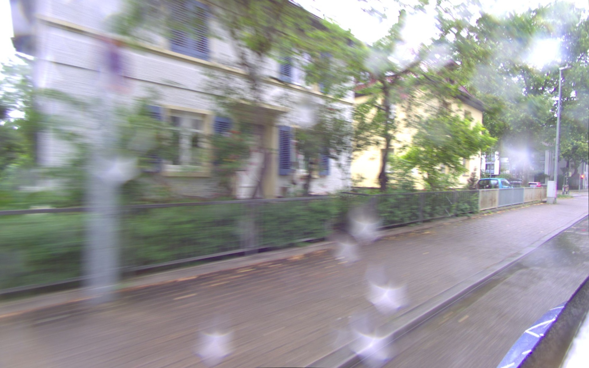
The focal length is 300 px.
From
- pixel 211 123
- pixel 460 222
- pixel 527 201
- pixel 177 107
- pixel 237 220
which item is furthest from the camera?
pixel 527 201

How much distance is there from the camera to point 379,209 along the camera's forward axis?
7300 mm

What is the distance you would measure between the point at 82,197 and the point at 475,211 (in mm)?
12538

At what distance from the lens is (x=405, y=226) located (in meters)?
8.18

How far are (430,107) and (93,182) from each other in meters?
16.8

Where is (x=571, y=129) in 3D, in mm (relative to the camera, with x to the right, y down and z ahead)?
(29434, -5173, 31907)

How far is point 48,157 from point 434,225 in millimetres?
9607

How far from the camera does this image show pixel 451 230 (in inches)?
322

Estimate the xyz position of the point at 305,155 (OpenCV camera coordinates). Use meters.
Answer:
(0.47, -0.77, 9.62)

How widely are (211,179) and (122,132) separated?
3586mm

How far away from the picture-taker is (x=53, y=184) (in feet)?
20.8

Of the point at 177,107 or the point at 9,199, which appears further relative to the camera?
the point at 177,107

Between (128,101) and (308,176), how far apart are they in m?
5.36

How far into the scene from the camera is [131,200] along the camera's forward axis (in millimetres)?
6737

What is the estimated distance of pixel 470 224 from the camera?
30.4 feet

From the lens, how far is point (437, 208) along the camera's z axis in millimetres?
9391

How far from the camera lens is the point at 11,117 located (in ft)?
14.2

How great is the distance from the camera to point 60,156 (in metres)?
6.38

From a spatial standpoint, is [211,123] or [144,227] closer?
[144,227]

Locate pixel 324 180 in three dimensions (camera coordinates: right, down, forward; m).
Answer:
(1.31, -0.01, 11.69)

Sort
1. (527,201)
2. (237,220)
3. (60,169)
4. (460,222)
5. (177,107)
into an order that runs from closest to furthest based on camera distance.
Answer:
(237,220) < (60,169) < (177,107) < (460,222) < (527,201)

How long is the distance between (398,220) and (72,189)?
24.5ft

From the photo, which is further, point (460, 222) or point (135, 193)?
point (460, 222)
